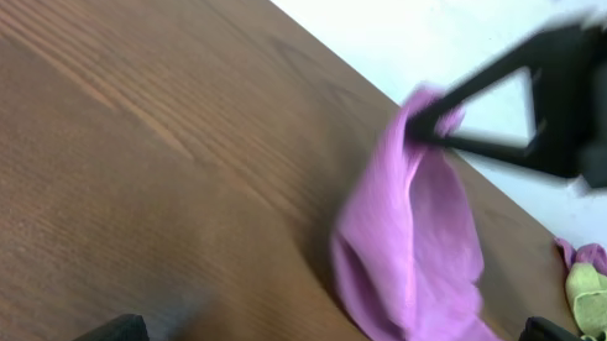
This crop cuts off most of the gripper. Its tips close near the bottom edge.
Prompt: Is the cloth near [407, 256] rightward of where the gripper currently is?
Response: yes

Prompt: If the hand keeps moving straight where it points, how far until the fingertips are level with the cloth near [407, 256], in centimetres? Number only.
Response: 12.9

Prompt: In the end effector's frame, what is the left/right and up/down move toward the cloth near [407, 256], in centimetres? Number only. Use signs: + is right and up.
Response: [4.7, -6.6]

